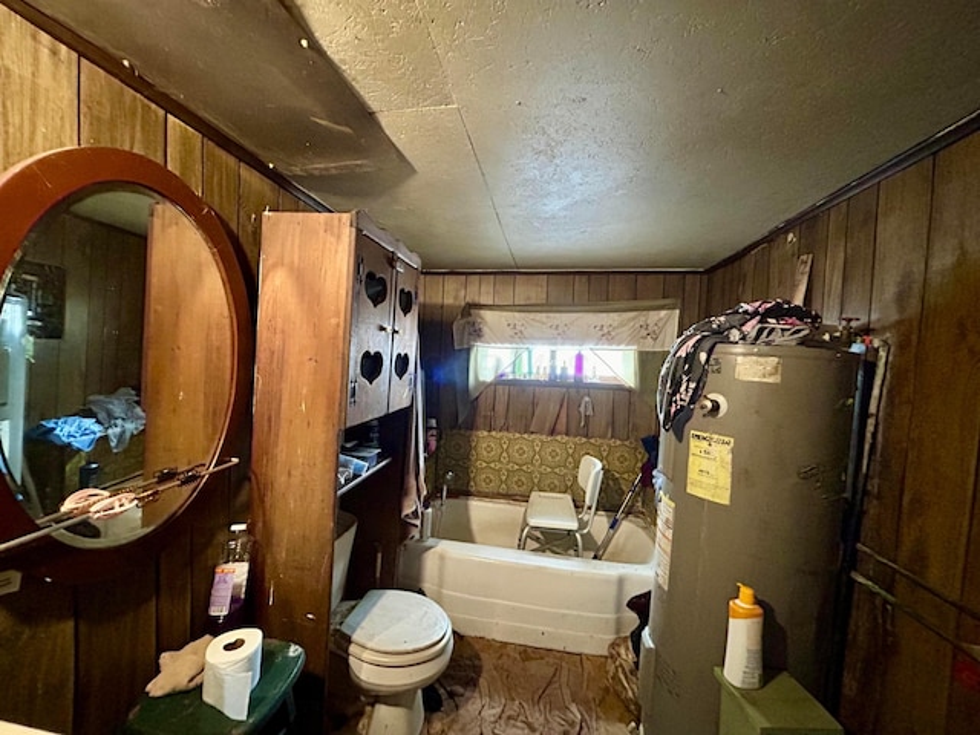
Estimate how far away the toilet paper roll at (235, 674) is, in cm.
91.1
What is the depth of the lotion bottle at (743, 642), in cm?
104.6
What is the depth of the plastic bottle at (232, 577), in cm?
115.5
